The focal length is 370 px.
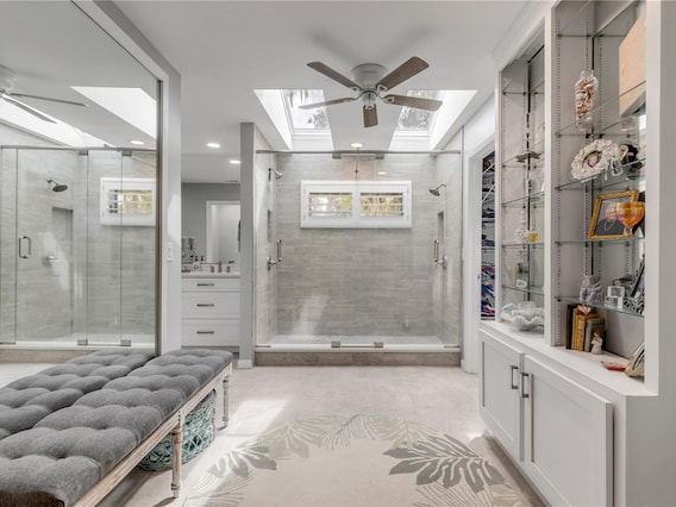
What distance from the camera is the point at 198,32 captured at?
232 centimetres

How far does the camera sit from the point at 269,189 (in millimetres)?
4301

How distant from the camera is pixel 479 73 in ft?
8.97

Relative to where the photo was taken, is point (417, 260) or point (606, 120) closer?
point (606, 120)

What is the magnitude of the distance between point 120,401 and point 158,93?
2070 mm

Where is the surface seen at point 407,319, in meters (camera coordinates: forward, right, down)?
(4.34, 0.83, 0.78)

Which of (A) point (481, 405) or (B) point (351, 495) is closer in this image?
(B) point (351, 495)

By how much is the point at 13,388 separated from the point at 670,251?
2.65m

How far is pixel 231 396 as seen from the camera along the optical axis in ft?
10.1

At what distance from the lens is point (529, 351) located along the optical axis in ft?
5.90

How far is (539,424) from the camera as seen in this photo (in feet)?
5.46

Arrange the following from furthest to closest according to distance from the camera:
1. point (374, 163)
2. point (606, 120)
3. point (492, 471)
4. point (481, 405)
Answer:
point (374, 163), point (481, 405), point (492, 471), point (606, 120)

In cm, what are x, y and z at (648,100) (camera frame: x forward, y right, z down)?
(122, 106, -52)

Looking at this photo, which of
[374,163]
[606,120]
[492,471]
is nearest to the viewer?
[606,120]

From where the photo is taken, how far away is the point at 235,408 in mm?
2842

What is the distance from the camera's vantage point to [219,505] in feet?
5.81

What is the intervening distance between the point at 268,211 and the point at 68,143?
96.7 inches

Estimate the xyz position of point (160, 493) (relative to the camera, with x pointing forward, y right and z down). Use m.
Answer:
(1.86, -0.88, 1.19)

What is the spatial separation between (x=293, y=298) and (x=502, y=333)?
2820mm

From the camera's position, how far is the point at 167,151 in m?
2.70

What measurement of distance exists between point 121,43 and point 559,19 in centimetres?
244

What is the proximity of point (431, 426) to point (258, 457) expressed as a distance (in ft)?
3.80

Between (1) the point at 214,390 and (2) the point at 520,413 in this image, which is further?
(1) the point at 214,390
